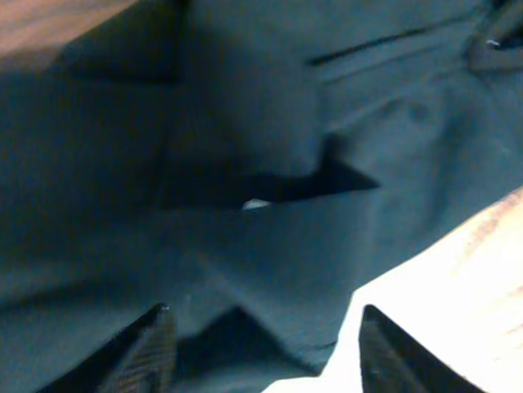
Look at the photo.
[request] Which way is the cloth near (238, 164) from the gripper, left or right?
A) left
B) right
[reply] A) left
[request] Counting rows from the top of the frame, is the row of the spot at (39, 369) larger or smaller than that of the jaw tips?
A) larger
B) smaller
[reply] A) larger
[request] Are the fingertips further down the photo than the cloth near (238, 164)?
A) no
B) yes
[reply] B) yes
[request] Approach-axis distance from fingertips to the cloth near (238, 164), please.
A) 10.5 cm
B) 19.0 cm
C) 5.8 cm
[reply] A) 10.5 cm
